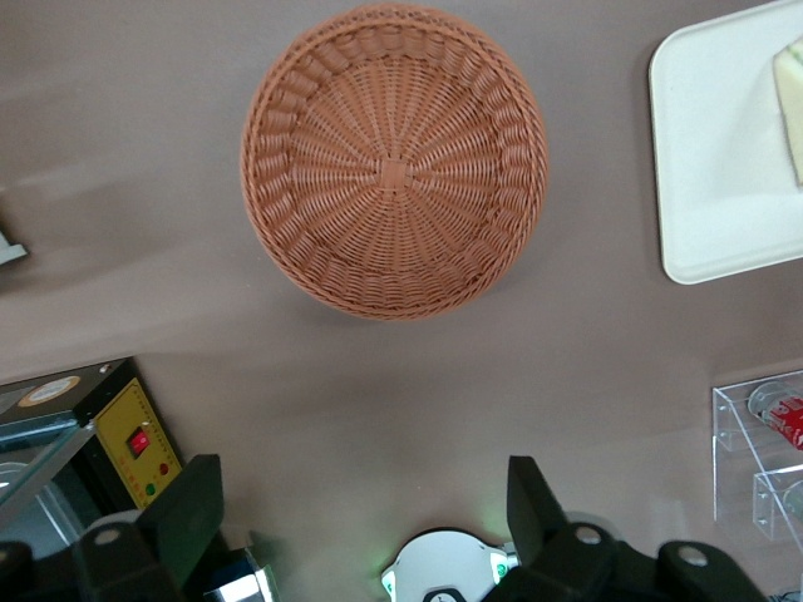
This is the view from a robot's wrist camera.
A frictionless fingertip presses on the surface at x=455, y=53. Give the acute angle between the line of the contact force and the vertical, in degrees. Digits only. 63
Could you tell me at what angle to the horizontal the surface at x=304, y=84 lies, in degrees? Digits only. 60
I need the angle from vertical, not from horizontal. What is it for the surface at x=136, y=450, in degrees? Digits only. 5
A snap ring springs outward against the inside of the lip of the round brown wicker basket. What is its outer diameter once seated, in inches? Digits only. 10.8
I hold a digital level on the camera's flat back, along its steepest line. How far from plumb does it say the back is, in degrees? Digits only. 69
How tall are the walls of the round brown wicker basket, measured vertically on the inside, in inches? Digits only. 1.8
